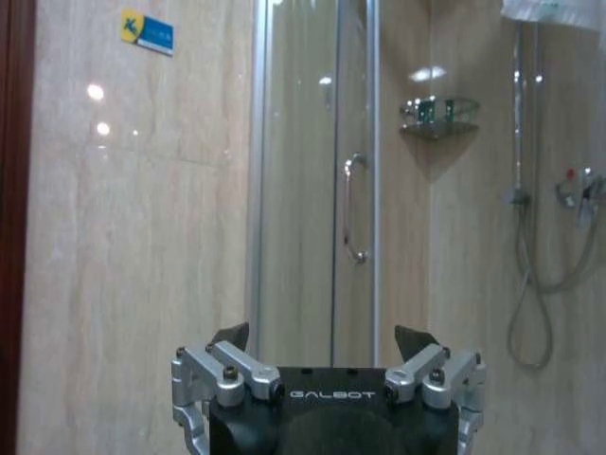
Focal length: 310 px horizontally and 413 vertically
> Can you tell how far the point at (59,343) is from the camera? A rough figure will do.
69 cm
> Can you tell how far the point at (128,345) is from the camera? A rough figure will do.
76 cm
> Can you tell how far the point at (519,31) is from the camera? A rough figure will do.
111 cm
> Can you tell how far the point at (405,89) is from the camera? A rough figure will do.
134 cm
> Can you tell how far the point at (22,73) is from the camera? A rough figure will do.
65 cm
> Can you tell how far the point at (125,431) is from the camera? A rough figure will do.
76 cm
